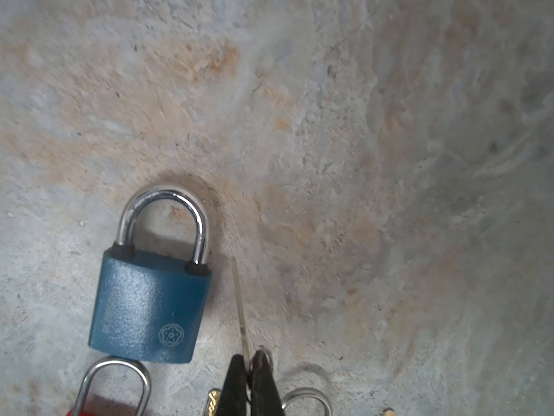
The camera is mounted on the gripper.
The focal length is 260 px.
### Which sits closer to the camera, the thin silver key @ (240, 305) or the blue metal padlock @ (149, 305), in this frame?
Closer: the blue metal padlock

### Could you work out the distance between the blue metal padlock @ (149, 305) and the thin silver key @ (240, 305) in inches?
Roughly 1.7 inches.

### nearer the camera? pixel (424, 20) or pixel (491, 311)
Pretty sure it's pixel (424, 20).

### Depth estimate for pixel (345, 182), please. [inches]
Roughly 5.0 inches.

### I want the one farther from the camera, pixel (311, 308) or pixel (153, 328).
Pixel (311, 308) is farther.

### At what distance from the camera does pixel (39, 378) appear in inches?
Roughly 4.0 inches from the viewpoint.

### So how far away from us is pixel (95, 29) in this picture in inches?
It's roughly 3.7 inches from the lens.

